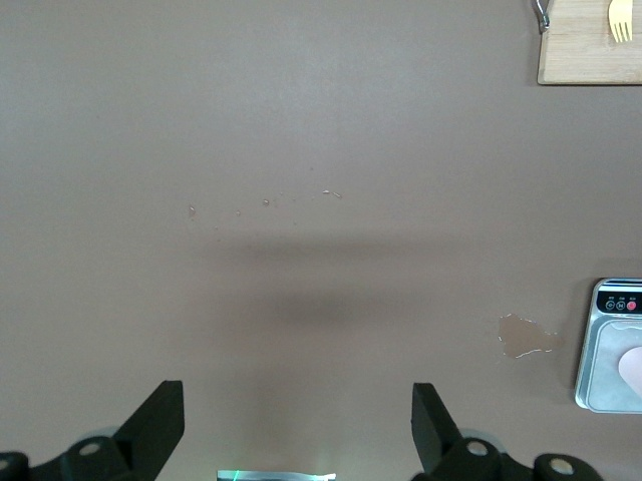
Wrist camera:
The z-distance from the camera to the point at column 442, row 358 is 58.4 cm.
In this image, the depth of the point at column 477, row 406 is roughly 60.2 cm.
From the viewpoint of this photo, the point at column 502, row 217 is 53.2 cm away.
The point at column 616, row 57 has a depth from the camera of 47.4 cm.
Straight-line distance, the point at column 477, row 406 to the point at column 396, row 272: 25.8 cm.
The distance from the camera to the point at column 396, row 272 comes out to 55.3 cm.
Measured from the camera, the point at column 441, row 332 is 57.4 cm away.
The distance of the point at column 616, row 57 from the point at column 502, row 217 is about 23.2 cm.
